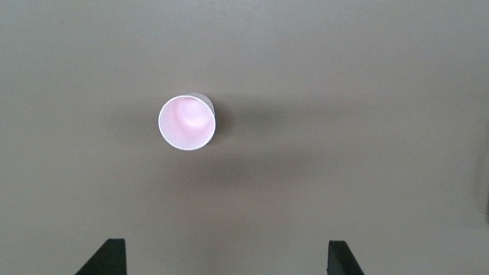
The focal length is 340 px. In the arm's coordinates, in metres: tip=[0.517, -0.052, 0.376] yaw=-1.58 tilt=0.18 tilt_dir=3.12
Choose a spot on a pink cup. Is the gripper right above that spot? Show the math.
Pink cup: at (187, 123)
Where the gripper would land: (244, 93)
Offset right in the image ≈ -0.089 m
Offset up in the image ≈ -0.043 m
Image right, in the arm's axes = (cos(yaw), sin(yaw)) = (cos(-1.58), sin(-1.58)) = (-0.009, -1.000)
Image up, in the arm's axes = (-sin(yaw), cos(yaw)) = (1.000, -0.009)
Move = offset right * image right + offset up * image up = -0.089 * (-0.009, -1.000) + (-0.043) * (1.000, -0.009) = (-0.042, 0.089) m
Target = tip + move = (0.517, -0.052) + (-0.042, 0.089) = (0.475, 0.037) m
Distance to move = sqrt((-0.042)^2 + 0.089^2) = 0.098 m
Lined up (within 0.02 m)? 0.098 >= 0.02, so no
